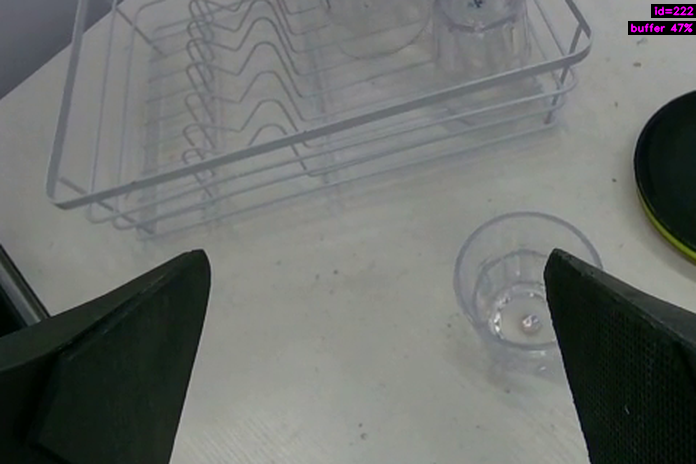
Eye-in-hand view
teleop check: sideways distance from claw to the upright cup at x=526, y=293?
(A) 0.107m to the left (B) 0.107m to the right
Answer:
B
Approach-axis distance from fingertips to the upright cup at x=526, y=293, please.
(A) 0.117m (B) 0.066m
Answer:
A
